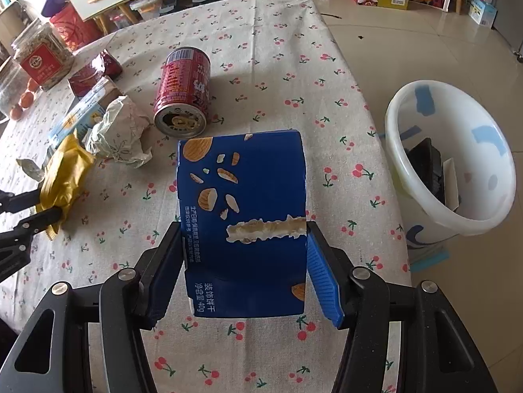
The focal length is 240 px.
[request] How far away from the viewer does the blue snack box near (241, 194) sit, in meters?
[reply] 0.107 meters
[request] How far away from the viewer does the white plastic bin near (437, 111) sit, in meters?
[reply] 0.248 meters
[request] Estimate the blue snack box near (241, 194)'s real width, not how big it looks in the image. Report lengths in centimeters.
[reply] 5.7 centimeters
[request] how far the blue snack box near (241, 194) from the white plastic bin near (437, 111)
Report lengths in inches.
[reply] 12.1 inches
